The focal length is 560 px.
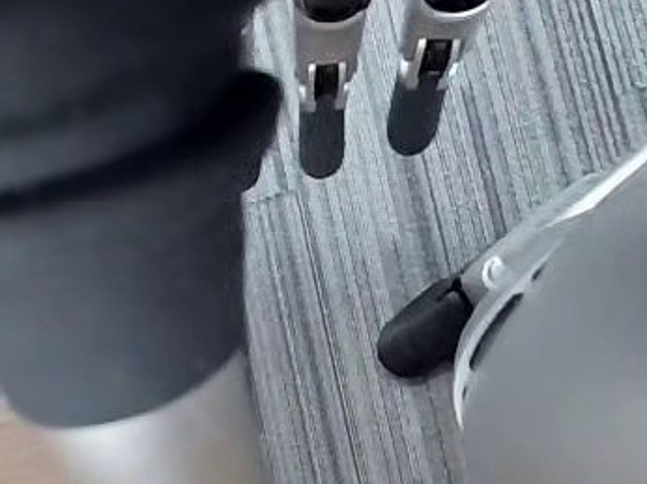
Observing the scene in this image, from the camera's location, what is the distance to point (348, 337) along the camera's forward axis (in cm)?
61.5

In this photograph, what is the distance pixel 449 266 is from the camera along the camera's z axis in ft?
2.029

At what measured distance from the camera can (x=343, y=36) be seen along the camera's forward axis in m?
0.150

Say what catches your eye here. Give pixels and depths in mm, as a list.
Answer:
- carpet [350,458]: 590 mm

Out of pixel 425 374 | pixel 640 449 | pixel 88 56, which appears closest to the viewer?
pixel 88 56

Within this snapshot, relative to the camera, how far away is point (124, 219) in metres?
0.067

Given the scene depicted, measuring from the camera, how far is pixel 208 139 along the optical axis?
70mm

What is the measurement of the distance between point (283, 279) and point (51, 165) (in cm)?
57.7

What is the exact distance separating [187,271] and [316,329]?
54.3 cm

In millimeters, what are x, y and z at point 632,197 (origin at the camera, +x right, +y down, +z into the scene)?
(81, -11, 166)

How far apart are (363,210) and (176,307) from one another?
0.559 meters

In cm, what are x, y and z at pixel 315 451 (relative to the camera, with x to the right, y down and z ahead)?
(-0.9, 22.7, 59.5)

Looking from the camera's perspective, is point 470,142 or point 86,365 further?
point 470,142

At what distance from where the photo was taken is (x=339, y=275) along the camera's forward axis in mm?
629

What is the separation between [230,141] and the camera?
0.073m

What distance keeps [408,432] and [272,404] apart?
5.80 inches

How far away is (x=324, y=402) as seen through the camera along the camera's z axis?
1.982ft

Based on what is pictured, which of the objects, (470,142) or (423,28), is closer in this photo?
(423,28)
